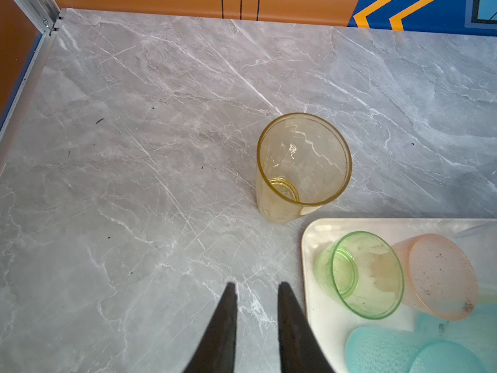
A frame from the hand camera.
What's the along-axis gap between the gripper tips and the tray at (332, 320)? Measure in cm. 10.3
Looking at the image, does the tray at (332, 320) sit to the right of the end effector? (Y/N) Y
